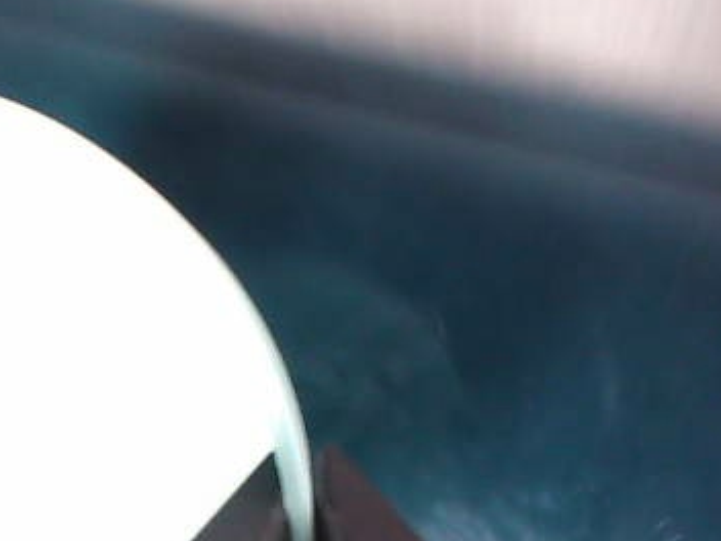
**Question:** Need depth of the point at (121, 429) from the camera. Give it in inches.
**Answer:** 5.8

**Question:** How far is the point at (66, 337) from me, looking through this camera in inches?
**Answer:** 5.9

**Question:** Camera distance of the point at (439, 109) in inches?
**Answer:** 8.5

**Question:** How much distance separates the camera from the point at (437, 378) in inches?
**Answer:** 8.3

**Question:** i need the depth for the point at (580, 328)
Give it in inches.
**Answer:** 8.1

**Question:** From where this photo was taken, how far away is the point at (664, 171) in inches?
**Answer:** 8.1

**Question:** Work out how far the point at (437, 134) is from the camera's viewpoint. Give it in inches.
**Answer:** 8.5

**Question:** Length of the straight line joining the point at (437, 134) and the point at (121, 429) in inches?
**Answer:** 4.2

